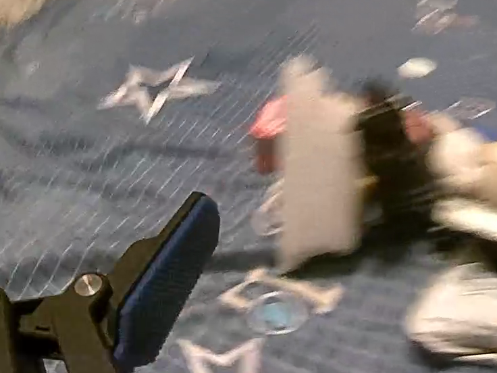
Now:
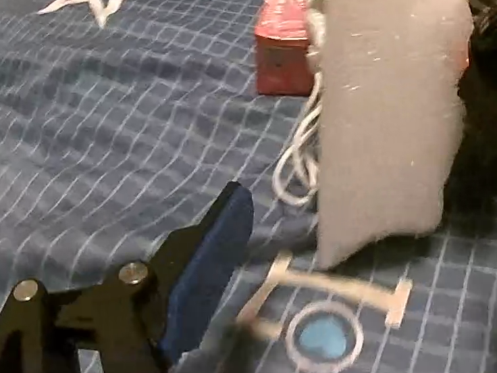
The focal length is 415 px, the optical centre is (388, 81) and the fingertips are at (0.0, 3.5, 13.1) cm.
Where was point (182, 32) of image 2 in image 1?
[209, 126]
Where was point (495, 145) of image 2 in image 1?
[392, 202]
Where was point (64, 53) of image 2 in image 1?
[120, 136]
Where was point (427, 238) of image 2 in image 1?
[351, 258]
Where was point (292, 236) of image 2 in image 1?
[264, 253]
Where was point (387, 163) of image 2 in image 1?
[317, 206]
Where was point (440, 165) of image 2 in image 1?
[349, 206]
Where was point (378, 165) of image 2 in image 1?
[308, 203]
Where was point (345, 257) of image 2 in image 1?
[296, 266]
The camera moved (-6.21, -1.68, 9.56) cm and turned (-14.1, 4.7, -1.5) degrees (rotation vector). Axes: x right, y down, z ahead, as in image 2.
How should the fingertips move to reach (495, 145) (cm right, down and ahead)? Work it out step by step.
Match in image 1: (392, 202)
Lens distortion: small
With the camera's turn undone = (392, 202) rotated by (14.1, -4.7, 1.5) degrees = (357, 96)
Disparity in x = 357 − 495 = -138 px
Pixels from centre = 357 − 388 = -31 px
Depth = (focal length × move right − pixels from centre × move ahead) ÷ disparity = (415 × (-6.21) − (-31) × 9.56) ÷ (-138) = (-2577.15 − (-296.36)) ÷ (-138) = -2280.79 ÷ (-138) = 16.5 cm
Right of the camera ≈ 4.4 cm
Down from the camera ≈ 2.6 cm
Offset = (right, down, depth) − fingertips = (4.4, 2.6, 16.5) − (0.0, 3.5, 13.1) = (4.4, -0.9, 3.4) cm
If I closed now, would that point be between the fingertips? no
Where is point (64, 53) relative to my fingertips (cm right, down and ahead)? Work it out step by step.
Match in image 1: (120, 136)
Lens distortion: too large to triangulate
Depth ≈ 21.7 cm
Right of the camera ≈ -21.9 cm
Down from the camera ≈ -1.9 cm
Offset = (right, down, depth) − fingertips = (-21.9, -1.9, 21.7) − (0.0, 3.5, 13.1) = (-21.9, -5.4, 8.6) cm
If I closed now, would that point be between the fingertips? no
